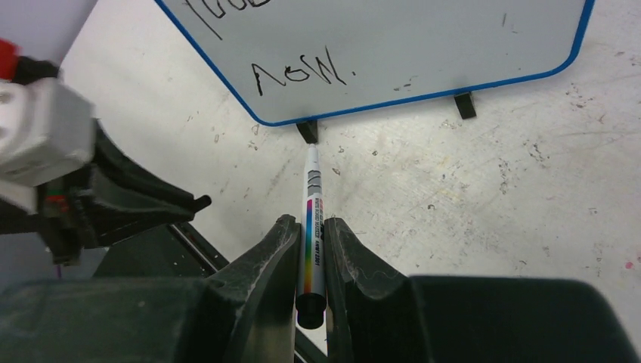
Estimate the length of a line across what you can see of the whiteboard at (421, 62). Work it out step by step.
True size ≈ 30.8 cm
Edges: (206, 62), (571, 62)
Size in the image = 571 - 206 = 365 px
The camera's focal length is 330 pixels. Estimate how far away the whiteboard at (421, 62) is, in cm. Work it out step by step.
Distance = focal length × true size / size in the image = 330 × 30.8 / 365 = 27.8 cm
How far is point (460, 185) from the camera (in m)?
0.301
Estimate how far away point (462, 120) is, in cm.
31.1
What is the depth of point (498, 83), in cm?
28.4
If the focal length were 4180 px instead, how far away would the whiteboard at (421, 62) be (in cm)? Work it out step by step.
Distance = focal length × true size / size in the image = 4180 × 30.8 / 365 = 352.7 cm
